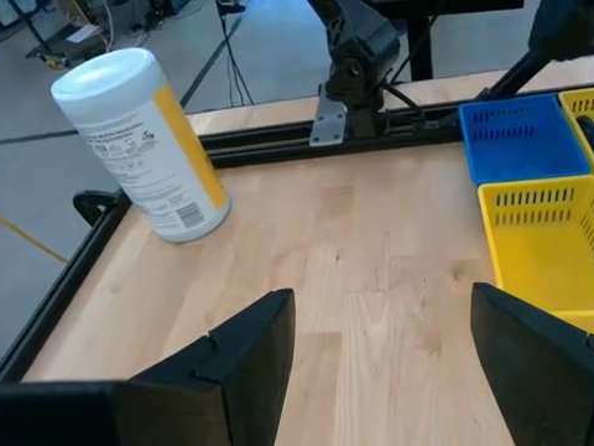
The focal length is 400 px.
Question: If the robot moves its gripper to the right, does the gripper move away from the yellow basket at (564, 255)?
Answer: No.

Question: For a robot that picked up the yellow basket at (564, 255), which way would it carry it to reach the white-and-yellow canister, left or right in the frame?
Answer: Left.

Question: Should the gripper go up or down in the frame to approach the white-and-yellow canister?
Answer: Up.

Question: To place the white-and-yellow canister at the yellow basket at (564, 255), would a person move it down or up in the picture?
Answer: Down.

